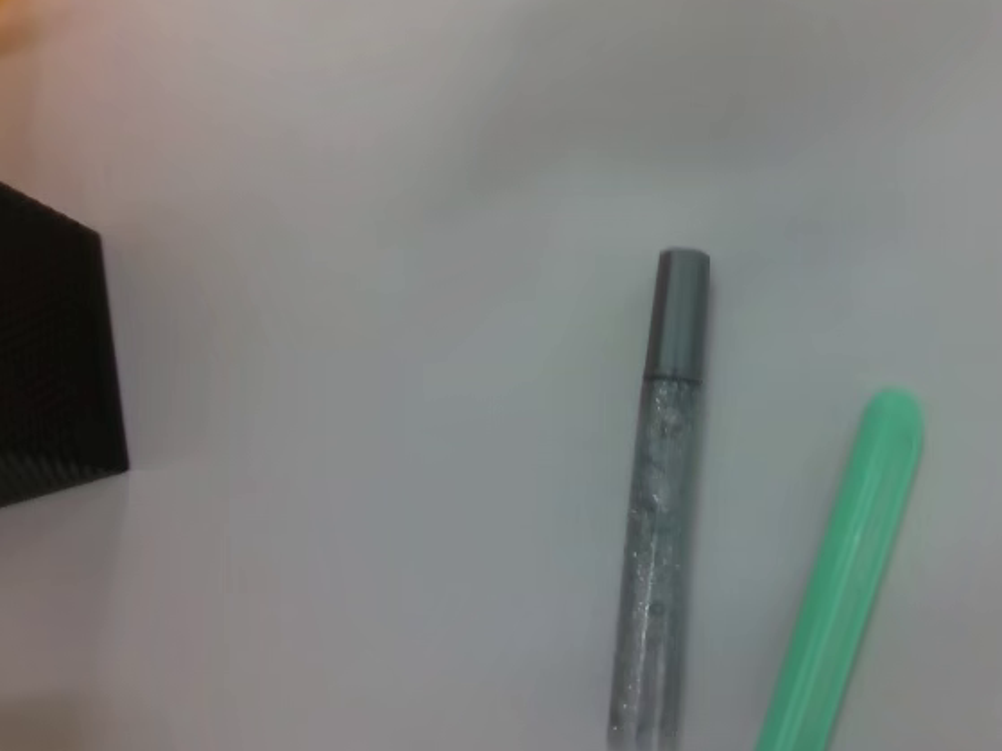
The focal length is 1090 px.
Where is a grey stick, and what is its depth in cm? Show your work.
Location: (664, 497)
Edges: (628, 504), (694, 510)
Span in the image = √((694 - 628)² + (510 - 504)²) = 66 px
True span ≈ 1.5 cm
Distance = focal length · true span / span in the image = 1090 · 1.5 / 66 = 24.8 cm
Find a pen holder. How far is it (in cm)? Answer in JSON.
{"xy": [29, 355], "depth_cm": 26.3}
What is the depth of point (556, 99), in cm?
28.8
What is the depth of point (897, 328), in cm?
25.3
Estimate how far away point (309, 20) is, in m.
0.312
